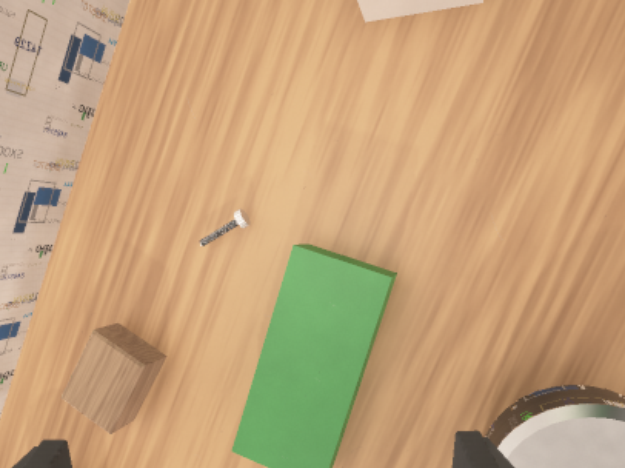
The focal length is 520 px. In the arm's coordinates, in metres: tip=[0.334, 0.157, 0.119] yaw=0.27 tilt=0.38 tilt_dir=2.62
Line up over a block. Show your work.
Block: at (313, 362)
Going straight down, the gripper lands at: (336, 369)
Offset right in the picture: about -0.011 m
Offset up in the picture: about 0.003 m
Picture right, in the arm's axes = (cos(yaw), sin(yaw)) = (cos(0.27), sin(0.27)) = (0.964, 0.267)
Picture up, in the arm's axes = (-sin(yaw), cos(yaw)) = (-0.267, 0.964)
Move = offset right * picture right + offset up * picture up = -0.011 * (0.964, 0.267) + 0.003 * (-0.267, 0.964) = (-0.011, 0.000) m
New position = tip + move = (0.334, 0.157) + (-0.011, 0.000) = (0.323, 0.157) m
Length of the move = sqrt((-0.011)^2 + 0.000^2) = 0.011 m
Already lined up (within 0.02 m)? 0.011 < 0.02, so yes
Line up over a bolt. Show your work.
Bolt: at (237, 220)
Going straight down, the gripper lands at: (336, 369)
Offset right in the picture: about -0.053 m
Offset up in the picture: about 0.068 m
Picture right, in the arm's axes = (cos(yaw), sin(yaw)) = (cos(0.27), sin(0.27)) = (0.964, 0.267)
Picture up, in the arm's axes = (-sin(yaw), cos(yaw)) = (-0.267, 0.964)
Move = offset right * picture right + offset up * picture up = -0.053 * (0.964, 0.267) + 0.068 * (-0.267, 0.964) = (-0.069, 0.051) m
New position = tip + move = (0.334, 0.157) + (-0.069, 0.051) = (0.265, 0.208) m
Length of the move = sqrt((-0.069)^2 + 0.051^2) = 0.086 m
Already lined up (within 0.02 m)? 0.086 >= 0.02, so no
